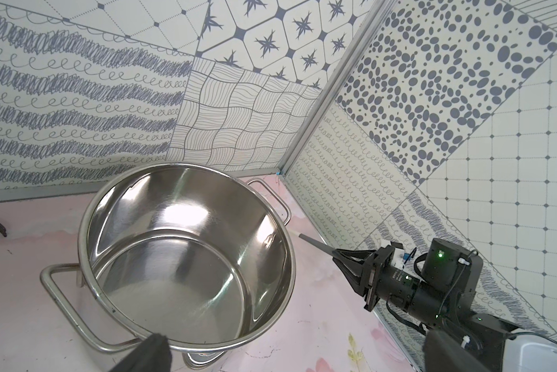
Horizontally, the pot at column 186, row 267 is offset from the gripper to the left.
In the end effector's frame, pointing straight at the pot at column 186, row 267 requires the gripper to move down.
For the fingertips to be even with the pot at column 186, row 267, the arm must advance 31.3 centimetres.
